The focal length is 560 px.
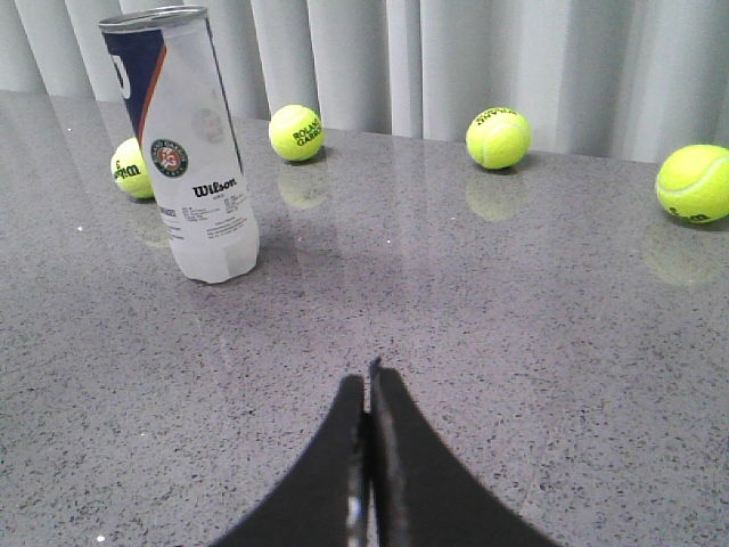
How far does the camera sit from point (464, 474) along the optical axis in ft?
0.251

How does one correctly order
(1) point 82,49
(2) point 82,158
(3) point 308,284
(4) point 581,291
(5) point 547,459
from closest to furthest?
(5) point 547,459, (4) point 581,291, (3) point 308,284, (2) point 82,158, (1) point 82,49

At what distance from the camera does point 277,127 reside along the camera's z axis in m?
0.677

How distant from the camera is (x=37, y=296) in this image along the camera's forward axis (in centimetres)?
48.5

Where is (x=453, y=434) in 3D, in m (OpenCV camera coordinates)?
(0.053, 0.099, 0.320)

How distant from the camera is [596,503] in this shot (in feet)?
0.910

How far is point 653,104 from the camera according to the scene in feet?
1.987

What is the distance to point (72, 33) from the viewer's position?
3.350 feet

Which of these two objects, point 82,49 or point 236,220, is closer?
point 236,220

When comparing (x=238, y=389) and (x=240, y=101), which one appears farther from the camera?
(x=240, y=101)

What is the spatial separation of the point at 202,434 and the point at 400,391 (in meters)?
0.267

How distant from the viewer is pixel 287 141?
2.214ft

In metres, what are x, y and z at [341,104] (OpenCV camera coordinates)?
(-0.028, -0.221, 0.795)

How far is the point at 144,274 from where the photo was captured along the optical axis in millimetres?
502

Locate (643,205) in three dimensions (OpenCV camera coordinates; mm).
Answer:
(266, -51, 532)

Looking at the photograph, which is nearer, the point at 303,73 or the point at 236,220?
the point at 236,220

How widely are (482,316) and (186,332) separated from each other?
8.71 inches

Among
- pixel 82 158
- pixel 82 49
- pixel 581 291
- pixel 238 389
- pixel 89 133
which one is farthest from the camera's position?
pixel 82 49

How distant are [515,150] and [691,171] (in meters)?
0.181

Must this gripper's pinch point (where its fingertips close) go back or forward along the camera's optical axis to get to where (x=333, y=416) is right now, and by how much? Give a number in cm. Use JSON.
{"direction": "back", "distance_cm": 2.3}

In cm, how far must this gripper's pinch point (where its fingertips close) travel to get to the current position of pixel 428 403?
23.4

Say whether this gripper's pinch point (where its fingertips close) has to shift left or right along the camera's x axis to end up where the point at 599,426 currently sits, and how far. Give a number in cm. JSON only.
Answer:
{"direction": "right", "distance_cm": 13.1}

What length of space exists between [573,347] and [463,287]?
9.8 centimetres

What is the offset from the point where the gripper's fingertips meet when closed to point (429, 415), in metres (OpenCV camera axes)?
(0.038, 0.060, 0.217)

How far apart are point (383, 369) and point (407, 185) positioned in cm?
51.7

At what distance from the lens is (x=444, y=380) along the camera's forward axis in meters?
0.358

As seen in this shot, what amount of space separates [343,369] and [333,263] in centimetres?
13.8
